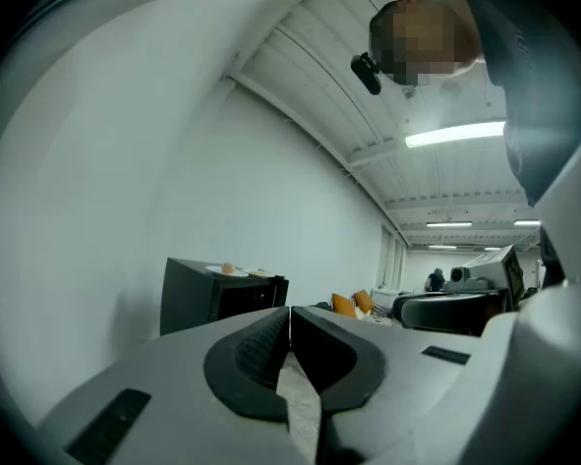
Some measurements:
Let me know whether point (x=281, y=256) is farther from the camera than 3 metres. no
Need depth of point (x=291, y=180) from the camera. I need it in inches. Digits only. 61.0
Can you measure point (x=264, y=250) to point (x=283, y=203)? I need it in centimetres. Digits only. 49.8
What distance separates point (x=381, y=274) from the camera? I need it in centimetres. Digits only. 324.6
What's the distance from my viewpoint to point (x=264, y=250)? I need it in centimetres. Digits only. 131.9
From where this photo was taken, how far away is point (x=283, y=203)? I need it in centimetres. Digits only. 147.0
